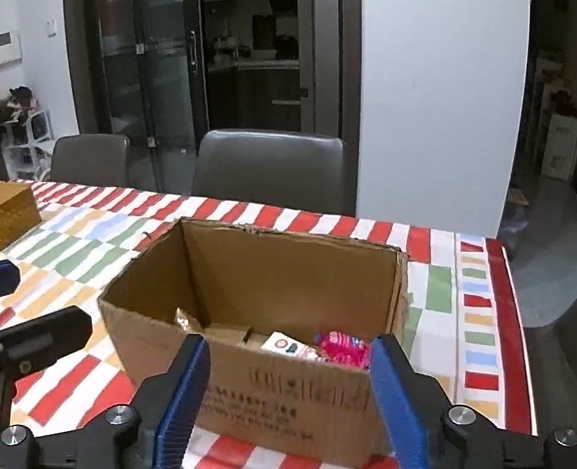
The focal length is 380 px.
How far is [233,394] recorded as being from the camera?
0.262 meters

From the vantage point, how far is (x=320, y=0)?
1315 millimetres

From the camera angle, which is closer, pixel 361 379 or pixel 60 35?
pixel 361 379

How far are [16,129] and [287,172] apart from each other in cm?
193.3

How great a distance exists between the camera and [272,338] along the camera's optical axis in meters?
0.398

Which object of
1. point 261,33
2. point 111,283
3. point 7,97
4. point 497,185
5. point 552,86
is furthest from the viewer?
point 261,33

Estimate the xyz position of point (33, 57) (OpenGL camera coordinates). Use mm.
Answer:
(-1547, 1083, -1721)

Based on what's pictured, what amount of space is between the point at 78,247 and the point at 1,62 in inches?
80.39

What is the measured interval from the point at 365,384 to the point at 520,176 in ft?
10.909

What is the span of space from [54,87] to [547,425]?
253.6cm

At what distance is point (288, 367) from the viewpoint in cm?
22.4

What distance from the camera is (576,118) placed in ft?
8.136

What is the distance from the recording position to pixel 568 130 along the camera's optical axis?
252.8 cm

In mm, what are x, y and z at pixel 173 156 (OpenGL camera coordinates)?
(-604, 412, -1897)

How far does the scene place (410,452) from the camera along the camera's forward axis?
0.265ft

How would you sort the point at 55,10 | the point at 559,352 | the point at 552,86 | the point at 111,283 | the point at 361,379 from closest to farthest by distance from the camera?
the point at 361,379, the point at 111,283, the point at 559,352, the point at 55,10, the point at 552,86

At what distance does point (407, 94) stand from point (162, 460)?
1349 millimetres

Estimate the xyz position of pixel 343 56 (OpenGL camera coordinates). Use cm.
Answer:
(19.5, 63.9, -123.6)

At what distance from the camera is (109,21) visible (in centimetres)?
159.1

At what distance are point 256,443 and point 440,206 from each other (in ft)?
4.188

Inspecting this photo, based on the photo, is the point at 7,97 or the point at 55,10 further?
the point at 7,97

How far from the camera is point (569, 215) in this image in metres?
2.196

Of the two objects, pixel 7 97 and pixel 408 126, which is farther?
pixel 7 97
